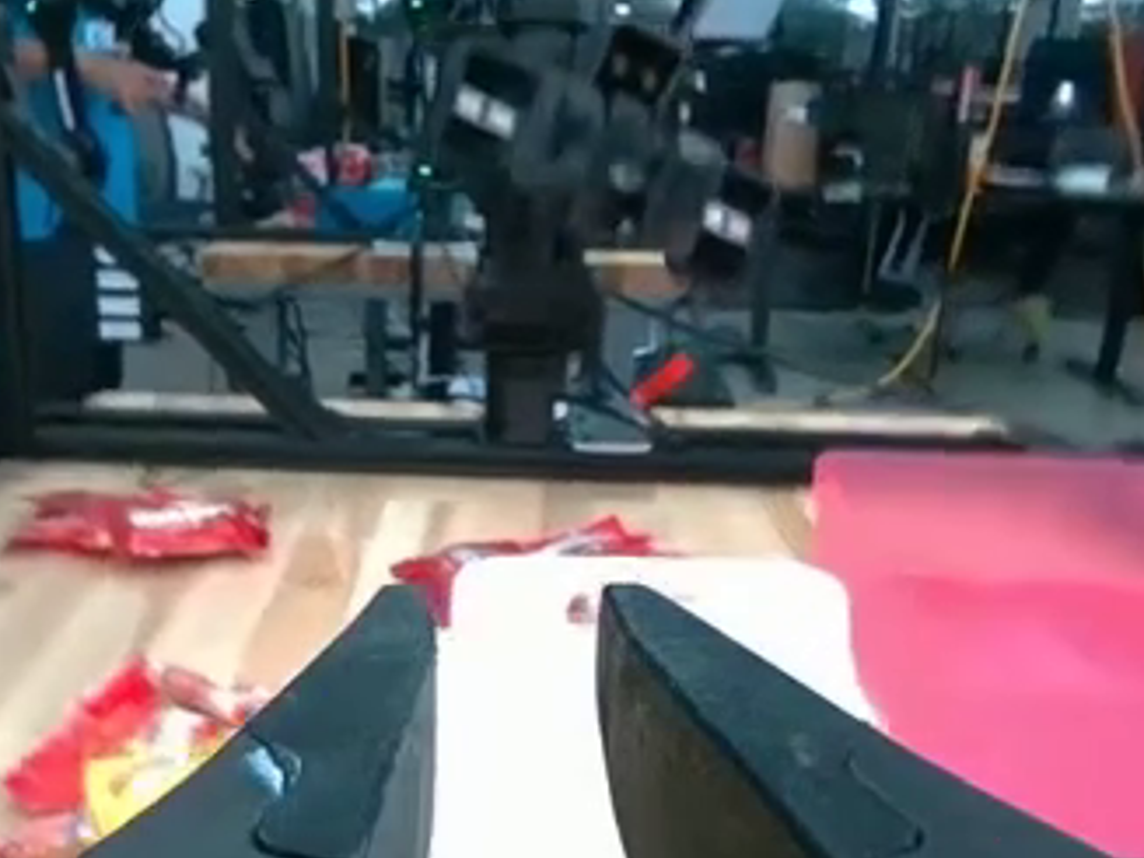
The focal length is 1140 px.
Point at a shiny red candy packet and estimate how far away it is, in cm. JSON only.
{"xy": [148, 527], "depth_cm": 63.4}
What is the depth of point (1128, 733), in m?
0.374
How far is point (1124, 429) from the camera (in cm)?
327.3
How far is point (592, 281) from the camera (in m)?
0.716
